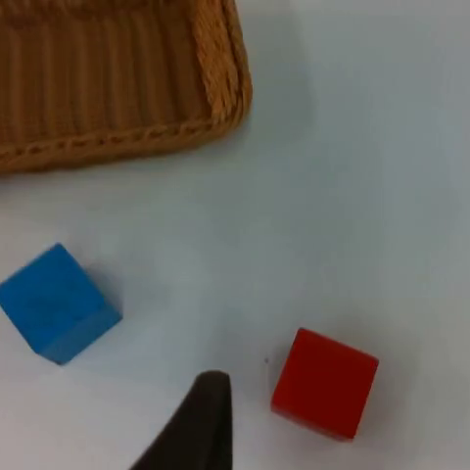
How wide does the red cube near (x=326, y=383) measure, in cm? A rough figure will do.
About 5 cm across.
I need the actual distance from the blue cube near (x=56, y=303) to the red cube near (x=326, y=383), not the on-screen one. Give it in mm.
Close to 161 mm.
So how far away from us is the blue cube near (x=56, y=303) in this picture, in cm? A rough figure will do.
Roughly 35 cm from the viewpoint.
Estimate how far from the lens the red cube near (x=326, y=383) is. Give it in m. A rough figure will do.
Approximately 0.32 m.
